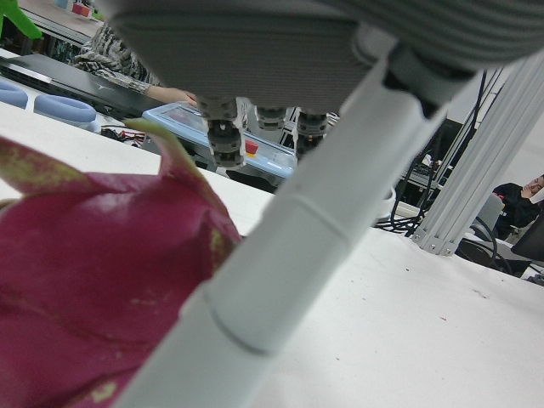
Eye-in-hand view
i need the depth for point (528, 376)
No need to be exact. Answer in a sentence.
It's 36 centimetres away.

What's the distance to point (517, 347) from the camera position? No need to be exact. Tell me briefly.
42 centimetres or so.

How far apart, point to point, are point (396, 268) and point (517, 347)? No need to be exact. Answer in a sentence.
My estimate is 15 centimetres.

Compute the depth difference, point (168, 175) minus point (23, 252). No need to be exact. Answer in a sentence.
Point (168, 175) is farther by 3 centimetres.

Camera distance of point (396, 268)? No need to be exact. Answer in a sentence.
It's roughly 48 centimetres from the lens.

How far back from the lens is point (485, 179)? No need to be exact. Answer in a sentence.
The depth is 59 centimetres.

What's the depth to point (53, 245)? No need to be exact. Answer in a sentence.
I'd estimate 10 centimetres.

